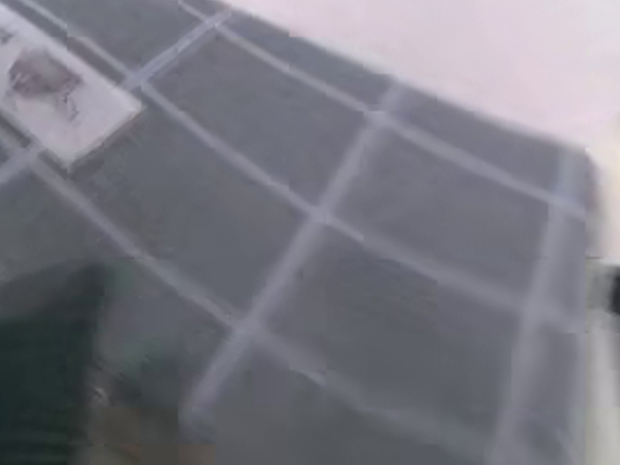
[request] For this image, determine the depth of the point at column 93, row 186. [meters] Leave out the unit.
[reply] 0.137
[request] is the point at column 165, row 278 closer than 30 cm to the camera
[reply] Yes
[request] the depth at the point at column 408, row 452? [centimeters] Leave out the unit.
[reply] 11.4
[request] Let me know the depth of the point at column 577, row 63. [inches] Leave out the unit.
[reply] 9.8
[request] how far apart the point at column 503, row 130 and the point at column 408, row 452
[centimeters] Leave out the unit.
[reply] 11.0
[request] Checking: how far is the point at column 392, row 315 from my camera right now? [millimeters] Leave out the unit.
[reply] 134
